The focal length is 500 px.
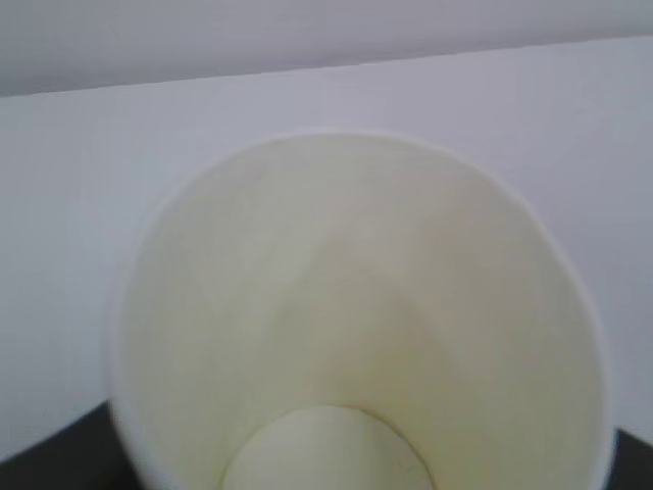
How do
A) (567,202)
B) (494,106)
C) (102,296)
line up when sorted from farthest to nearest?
(494,106)
(567,202)
(102,296)

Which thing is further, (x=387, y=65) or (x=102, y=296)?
(x=387, y=65)

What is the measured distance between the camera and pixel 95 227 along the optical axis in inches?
7.72

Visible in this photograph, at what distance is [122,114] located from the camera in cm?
27.0

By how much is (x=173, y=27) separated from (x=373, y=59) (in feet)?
0.474

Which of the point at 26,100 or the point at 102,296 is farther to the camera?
the point at 26,100

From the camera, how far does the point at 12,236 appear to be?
0.619 ft

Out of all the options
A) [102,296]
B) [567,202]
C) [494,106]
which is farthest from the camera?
[494,106]

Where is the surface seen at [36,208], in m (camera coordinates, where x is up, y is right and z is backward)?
(0.008, -0.116, -0.202)

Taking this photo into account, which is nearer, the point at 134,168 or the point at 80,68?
the point at 134,168

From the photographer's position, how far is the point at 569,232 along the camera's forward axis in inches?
8.08

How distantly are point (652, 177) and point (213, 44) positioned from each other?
26.7 centimetres

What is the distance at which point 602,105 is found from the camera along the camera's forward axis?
304mm

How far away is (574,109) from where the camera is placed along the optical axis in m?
0.297

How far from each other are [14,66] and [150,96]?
0.093 metres

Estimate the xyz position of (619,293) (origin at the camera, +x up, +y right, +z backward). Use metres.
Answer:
(-0.023, 0.104, -0.179)

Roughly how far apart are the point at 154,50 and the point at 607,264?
0.287 metres

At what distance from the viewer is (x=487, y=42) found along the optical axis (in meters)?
0.401

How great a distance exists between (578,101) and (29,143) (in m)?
0.303

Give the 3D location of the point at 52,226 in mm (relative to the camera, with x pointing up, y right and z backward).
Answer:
(1, -105, -194)

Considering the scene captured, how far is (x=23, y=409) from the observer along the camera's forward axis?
0.442ft

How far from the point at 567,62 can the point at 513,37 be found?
0.203ft

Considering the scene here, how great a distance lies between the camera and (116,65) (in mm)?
326
